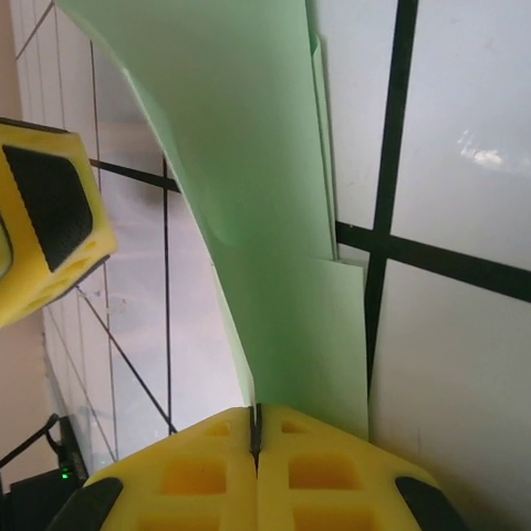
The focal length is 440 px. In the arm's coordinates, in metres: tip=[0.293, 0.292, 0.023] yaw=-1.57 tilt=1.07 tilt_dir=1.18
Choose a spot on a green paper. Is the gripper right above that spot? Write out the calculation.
Green paper: at (224, 74)
Going straight down, the gripper lands at: (304, 416)
Error right in the picture ≈ -0.006 m
Error up in the picture ≈ 0.074 m
Picture right, in the arm's axes = (cos(yaw), sin(yaw)) = (cos(-1.57), sin(-1.57)) = (0.001, -1.000)
Picture up, in the arm's axes = (-sin(yaw), cos(yaw)) = (1.000, 0.001)
Move = error right · picture right + error up · picture up = -0.006 · (0.001, -1.000) + 0.074 · (1.000, 0.001) = (0.074, 0.006) m
Target = tip + move = (0.293, 0.292) + (0.074, 0.006) = (0.367, 0.298) m
Distance to move = √(0.074² + 0.006²) = 0.074 m
Lined up (within 0.02 m)? 0.074 ≥ 0.02, so no
